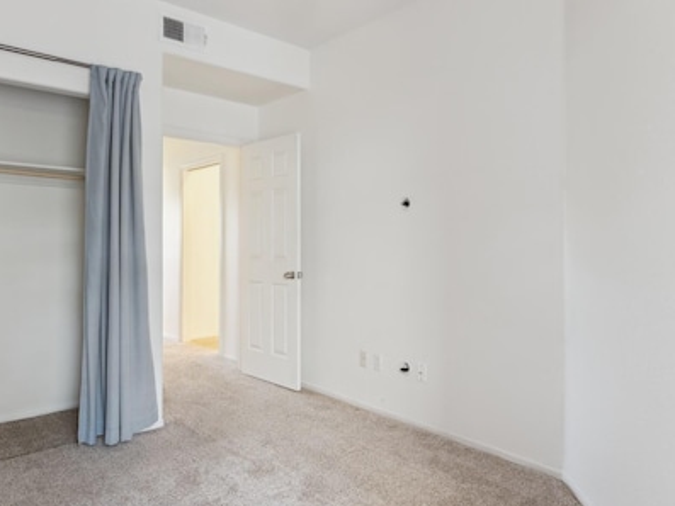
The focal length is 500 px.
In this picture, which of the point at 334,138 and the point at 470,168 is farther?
the point at 334,138

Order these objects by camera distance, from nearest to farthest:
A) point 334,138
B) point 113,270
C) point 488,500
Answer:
point 488,500, point 113,270, point 334,138

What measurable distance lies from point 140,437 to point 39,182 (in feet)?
5.93

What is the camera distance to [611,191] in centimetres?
214

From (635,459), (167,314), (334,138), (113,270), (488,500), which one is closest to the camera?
(635,459)

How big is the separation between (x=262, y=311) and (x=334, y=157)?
58.2 inches

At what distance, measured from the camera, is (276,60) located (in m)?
3.84

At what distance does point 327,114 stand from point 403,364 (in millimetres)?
1989

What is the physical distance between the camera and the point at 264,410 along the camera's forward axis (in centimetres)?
360

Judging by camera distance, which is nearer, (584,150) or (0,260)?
(584,150)

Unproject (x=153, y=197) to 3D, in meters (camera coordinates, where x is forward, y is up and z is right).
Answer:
(3.20, 0.36, -1.19)

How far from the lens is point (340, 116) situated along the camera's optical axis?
385 centimetres

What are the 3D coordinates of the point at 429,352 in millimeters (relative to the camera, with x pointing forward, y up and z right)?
(3266, -632, 580)

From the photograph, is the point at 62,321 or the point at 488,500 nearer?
the point at 488,500

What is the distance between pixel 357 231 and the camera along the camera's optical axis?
3.73 m

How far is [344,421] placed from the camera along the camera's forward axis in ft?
11.1

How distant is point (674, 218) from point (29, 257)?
11.6 ft

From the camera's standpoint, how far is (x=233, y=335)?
196 inches

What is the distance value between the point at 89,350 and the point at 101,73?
1646 mm

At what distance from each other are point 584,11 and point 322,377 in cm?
298

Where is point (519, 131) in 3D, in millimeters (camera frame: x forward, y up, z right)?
(2786, 670, 992)

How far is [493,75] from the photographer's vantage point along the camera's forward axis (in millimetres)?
2891

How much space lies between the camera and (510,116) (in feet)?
9.25
